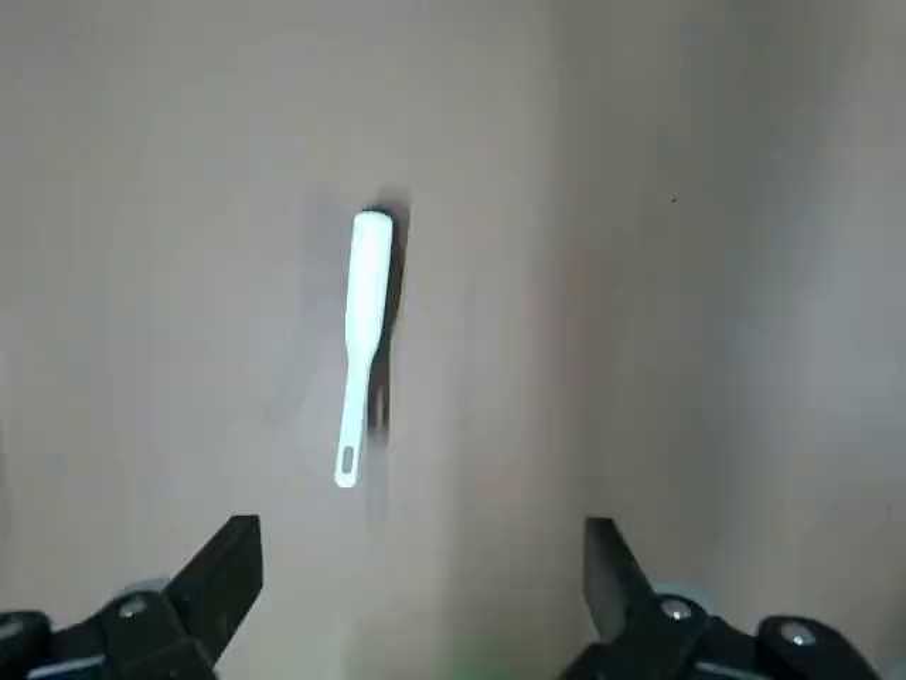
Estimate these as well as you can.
Q: Right or left: which way to slide the gripper toward the brush?
A: left
